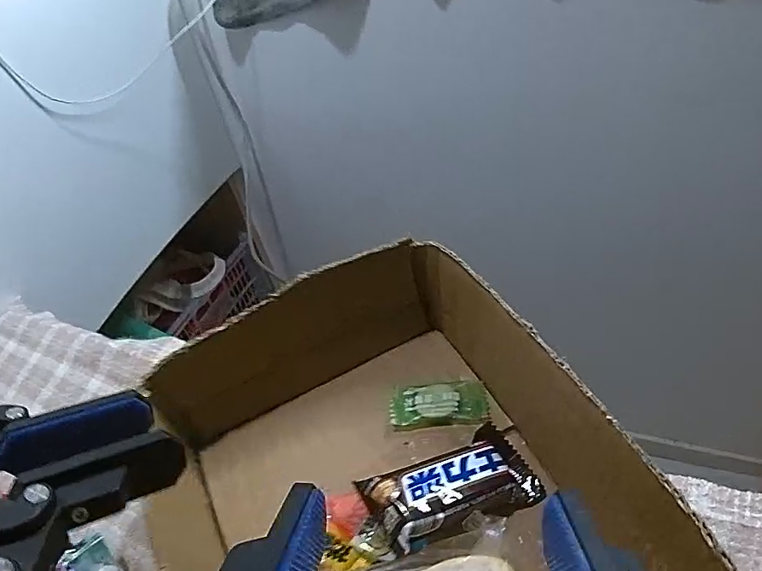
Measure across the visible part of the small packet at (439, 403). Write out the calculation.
True span ≈ 4.9 cm
Opposite edges: (390, 409), (488, 399)
Span in the image = √((488 − 390)² + (409 − 399)²) = 99 px
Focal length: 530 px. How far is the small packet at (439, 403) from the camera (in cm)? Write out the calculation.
Depth = focal length × true span / span in the image = 530 × 4.9 / 99 = 26.2 cm
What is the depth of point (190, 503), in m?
0.226
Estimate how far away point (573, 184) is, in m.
0.575
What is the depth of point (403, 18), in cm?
48.1
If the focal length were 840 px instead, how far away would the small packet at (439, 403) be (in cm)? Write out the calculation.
Depth = focal length × true span / span in the image = 840 × 4.9 / 99 = 41.6 cm
